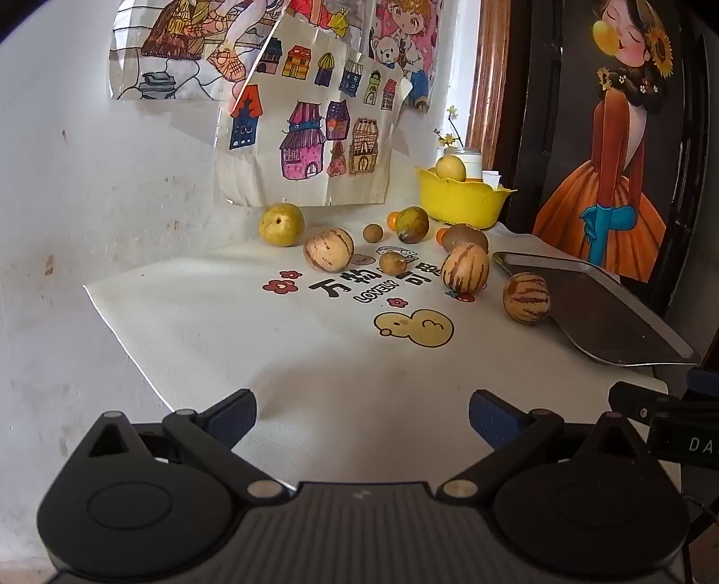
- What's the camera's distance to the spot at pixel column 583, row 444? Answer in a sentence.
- From the viewpoint of this photo, the spot at pixel column 583, row 444 is 6.7 centimeters away.
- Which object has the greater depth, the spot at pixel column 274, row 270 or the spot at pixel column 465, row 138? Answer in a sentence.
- Looking at the spot at pixel column 274, row 270 and the spot at pixel column 465, row 138, the one further back is the spot at pixel column 465, row 138.
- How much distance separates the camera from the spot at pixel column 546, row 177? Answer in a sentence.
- Seen from the camera, the spot at pixel column 546, row 177 lies at a depth of 83.4 centimeters.
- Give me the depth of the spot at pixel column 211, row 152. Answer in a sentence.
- The distance from the camera to the spot at pixel column 211, row 152 is 31.2 centimeters.
